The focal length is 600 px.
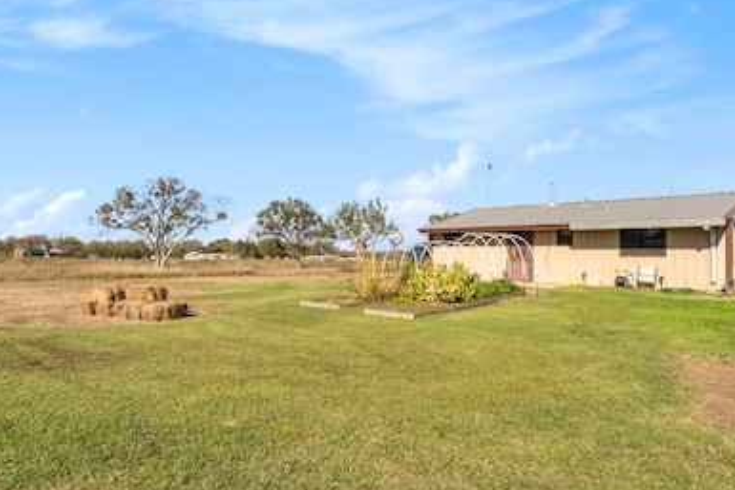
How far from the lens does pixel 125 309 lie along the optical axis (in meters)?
14.2

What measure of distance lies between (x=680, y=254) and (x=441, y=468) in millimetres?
19320

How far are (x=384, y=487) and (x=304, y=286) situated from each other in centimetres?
1987

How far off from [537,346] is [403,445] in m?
5.58

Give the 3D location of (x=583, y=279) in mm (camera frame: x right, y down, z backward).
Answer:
(8072, 1319, -23261)

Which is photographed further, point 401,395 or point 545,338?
point 545,338

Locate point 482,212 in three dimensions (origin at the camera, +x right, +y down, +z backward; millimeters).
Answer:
(5400, -1525, -29096)

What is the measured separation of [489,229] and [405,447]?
21.6 meters

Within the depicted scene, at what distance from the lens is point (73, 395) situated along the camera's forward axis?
6573mm

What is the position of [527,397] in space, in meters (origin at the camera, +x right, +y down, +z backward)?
(1.75, 1.69, -6.76)

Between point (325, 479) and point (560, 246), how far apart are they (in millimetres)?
21295

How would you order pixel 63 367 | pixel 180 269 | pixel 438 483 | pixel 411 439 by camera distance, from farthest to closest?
pixel 180 269 > pixel 63 367 > pixel 411 439 > pixel 438 483

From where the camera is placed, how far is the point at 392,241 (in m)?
21.6

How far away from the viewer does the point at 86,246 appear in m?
72.1

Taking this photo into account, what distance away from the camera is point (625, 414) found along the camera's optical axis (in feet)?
20.3

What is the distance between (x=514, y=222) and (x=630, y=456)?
21.9 metres

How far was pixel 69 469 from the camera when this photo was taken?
14.4 feet

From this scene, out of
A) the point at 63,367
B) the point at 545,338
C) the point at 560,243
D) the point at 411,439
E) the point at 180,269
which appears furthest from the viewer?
the point at 180,269

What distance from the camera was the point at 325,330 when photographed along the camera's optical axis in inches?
467

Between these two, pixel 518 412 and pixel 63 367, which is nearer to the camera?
pixel 518 412

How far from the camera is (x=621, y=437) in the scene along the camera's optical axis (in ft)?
17.8

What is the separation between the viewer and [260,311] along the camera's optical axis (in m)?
15.2

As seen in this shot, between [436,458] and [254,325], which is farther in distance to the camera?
[254,325]
